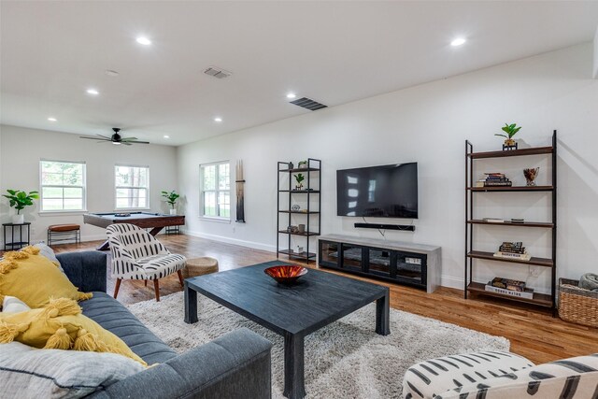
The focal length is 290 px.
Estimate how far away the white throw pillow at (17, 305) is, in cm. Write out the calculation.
Endpoints: (1, 308), (30, 308)
Physical size ≈ 12.1 cm
Size in pixels = 30 − 1 = 29 px
Depth = focal length × physical size / size in pixels = 290 × 12.1 / 29 = 121.0 cm
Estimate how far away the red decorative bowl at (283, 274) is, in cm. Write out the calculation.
Endpoints: (264, 272), (307, 270)
Physical size ≈ 38.4 cm
Size in pixels = √((307 − 264)² + (272 − 270)²) = 43 px
Depth = focal length × physical size / size in pixels = 290 × 38.4 / 43 = 259.0 cm
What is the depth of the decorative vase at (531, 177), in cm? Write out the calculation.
Endpoints: (531, 167), (531, 186)
Physical size ≈ 19.4 cm
Size in pixels = 186 − 167 = 19 px
Depth = focal length × physical size / size in pixels = 290 × 19.4 / 19 = 296.1 cm
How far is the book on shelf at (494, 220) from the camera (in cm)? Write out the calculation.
Endpoints: (482, 219), (504, 221)
Physical size ≈ 24.0 cm
Size in pixels = √((504 − 482)² + (221 − 219)²) = 22 px
Depth = focal length × physical size / size in pixels = 290 × 24.0 / 22 = 316.4 cm
